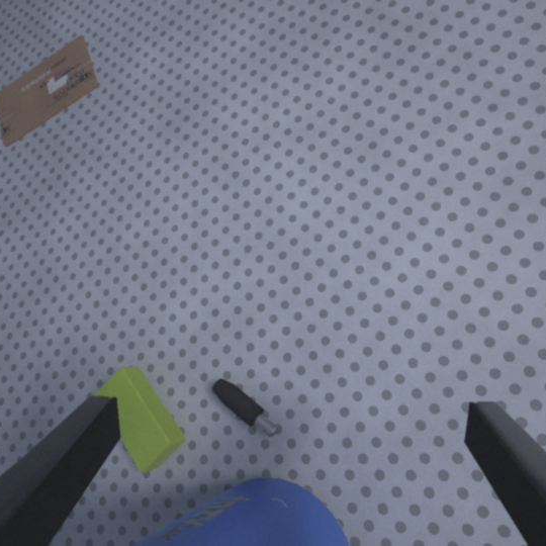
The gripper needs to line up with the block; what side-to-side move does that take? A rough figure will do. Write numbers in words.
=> seven centimetres to the left
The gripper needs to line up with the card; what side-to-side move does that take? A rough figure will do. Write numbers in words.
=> eighteen centimetres to the left
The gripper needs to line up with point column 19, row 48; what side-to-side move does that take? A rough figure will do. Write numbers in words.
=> twenty-two centimetres to the left
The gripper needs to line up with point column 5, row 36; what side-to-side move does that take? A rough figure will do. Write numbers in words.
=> twenty-three centimetres to the left
